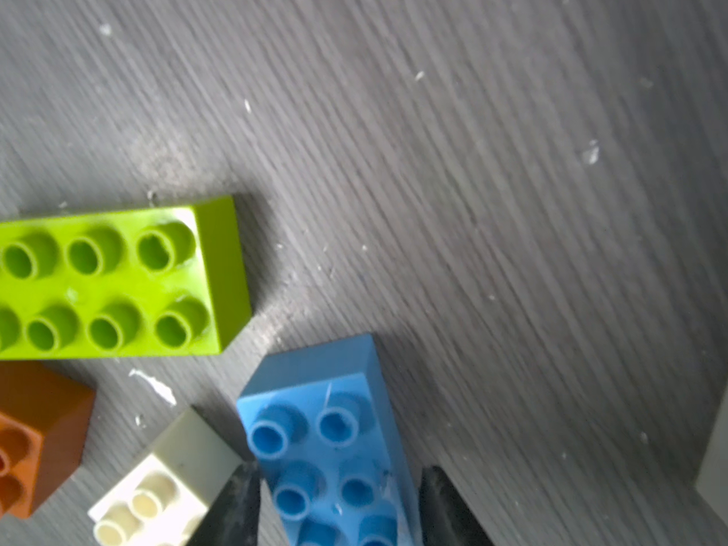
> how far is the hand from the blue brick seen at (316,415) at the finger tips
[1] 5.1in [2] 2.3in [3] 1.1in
[3] 1.1in
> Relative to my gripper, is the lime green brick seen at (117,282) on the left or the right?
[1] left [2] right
[1] left
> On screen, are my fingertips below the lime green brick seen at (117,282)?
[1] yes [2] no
[1] yes
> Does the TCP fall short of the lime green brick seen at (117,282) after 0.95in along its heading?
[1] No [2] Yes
[1] No
